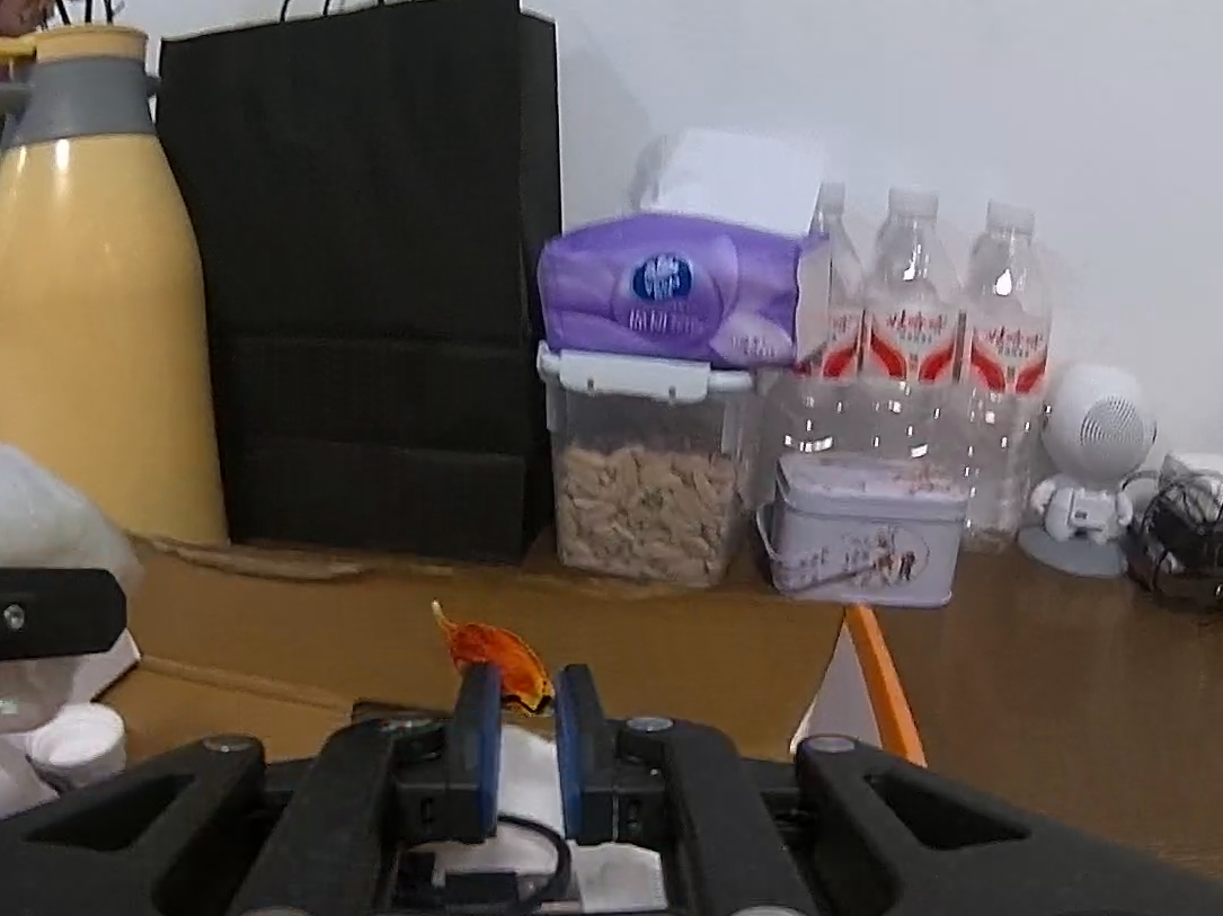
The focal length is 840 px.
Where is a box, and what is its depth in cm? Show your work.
Pixel: (652, 442)
Edge pixels: (552, 458), (750, 480)
Size in pixels = sqrt((750 - 552)^2 + (480 - 458)^2) = 199 px
True size: about 10.7 cm
Depth = focal length * true size / size in pixels = 840 * 10.7 / 199 = 45.2 cm
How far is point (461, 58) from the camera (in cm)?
40.3
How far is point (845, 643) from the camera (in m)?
0.27
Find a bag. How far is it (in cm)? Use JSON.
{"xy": [370, 162], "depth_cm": 44.1}
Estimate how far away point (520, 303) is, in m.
0.44
